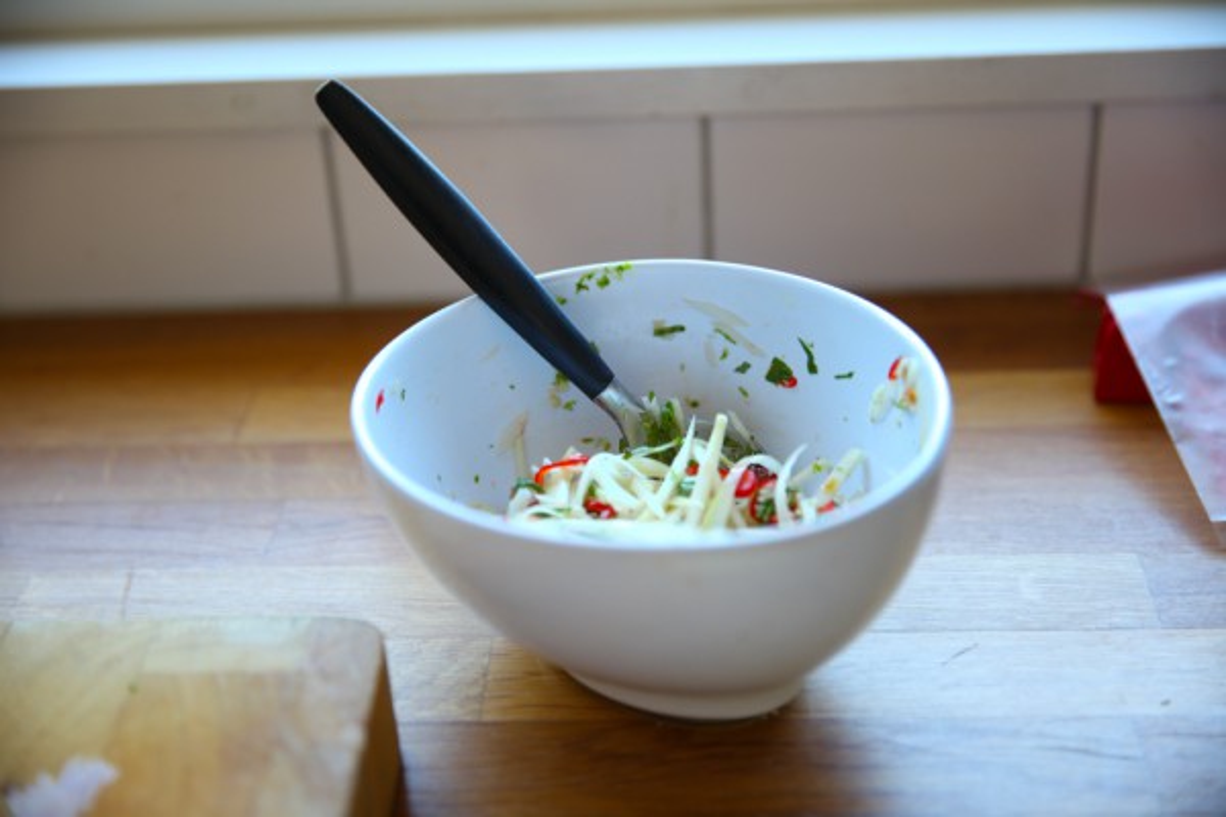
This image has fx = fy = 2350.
Question: Given 1100 mm, is the spoon in bowl nearer the camera than that?
Answer: yep

Question: Depth order question: does the shredded papaya salad come after pixel 352,335 going away from the camera?
Answer: nope

Question: Work out how far pixel 511,33 is from the camera's viewpoint. Give it in millimeters. Leave out the unit.
Answer: 858

